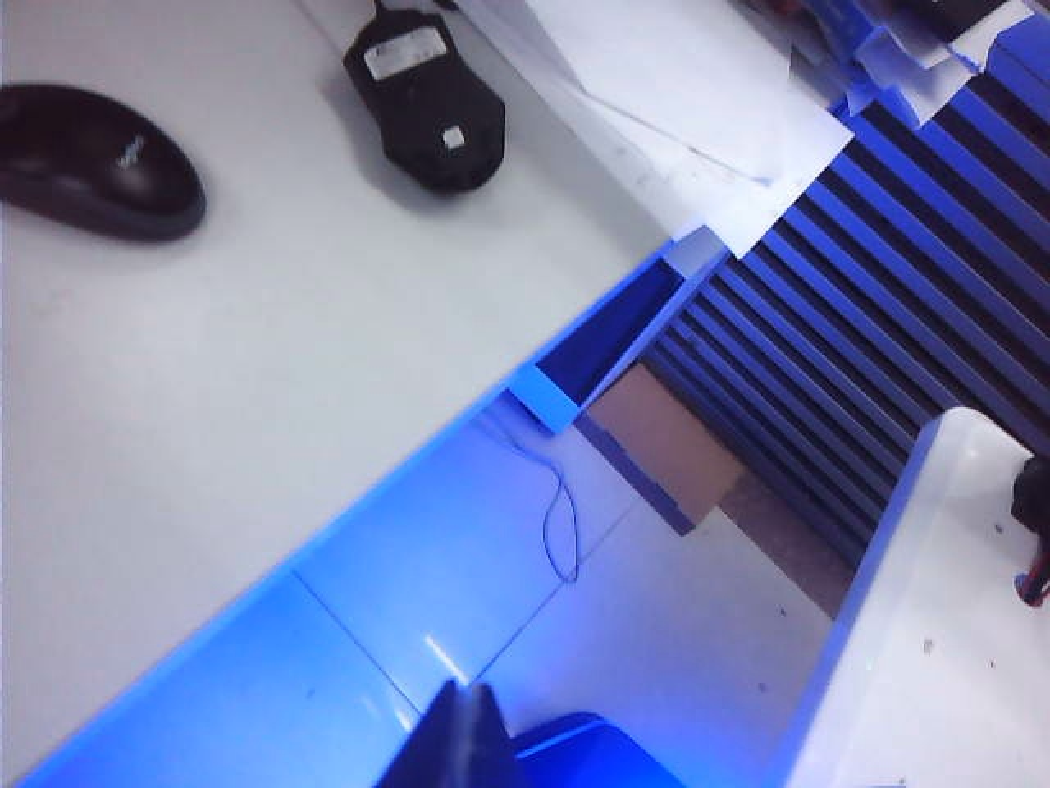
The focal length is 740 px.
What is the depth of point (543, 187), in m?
0.456
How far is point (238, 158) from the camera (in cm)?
38.7
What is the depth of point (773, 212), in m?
0.524
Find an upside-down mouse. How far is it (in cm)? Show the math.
Position in the image: (422, 104)
Endpoints: (379, 128), (468, 64)
Span in the image = √((468 − 379)² + (128 − 64)²) = 110 px
Actual span ≈ 6.2 cm
Depth = focal length × actual span / span in the image = 740 × 6.2 / 110 = 41.7 cm
